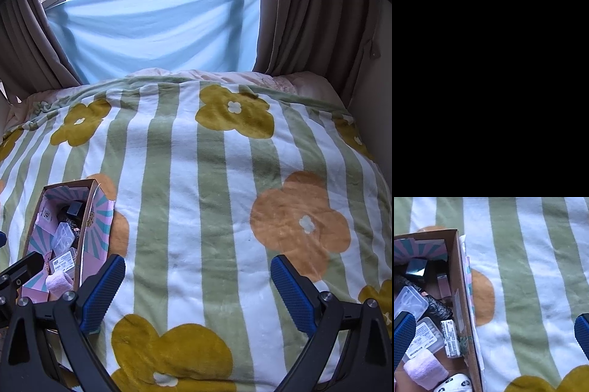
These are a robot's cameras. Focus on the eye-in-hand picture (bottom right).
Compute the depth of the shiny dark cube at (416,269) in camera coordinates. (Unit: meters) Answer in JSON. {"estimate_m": 0.34}
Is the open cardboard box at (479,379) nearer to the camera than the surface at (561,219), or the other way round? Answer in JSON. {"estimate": "open cardboard box at (479,379)"}
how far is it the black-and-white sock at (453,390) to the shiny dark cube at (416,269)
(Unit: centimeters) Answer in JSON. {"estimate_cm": 23}
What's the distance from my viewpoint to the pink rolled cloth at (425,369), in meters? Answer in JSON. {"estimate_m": 0.25}
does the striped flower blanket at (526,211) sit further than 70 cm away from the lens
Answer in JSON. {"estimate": false}
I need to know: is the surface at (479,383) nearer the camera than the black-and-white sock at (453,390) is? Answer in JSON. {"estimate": true}
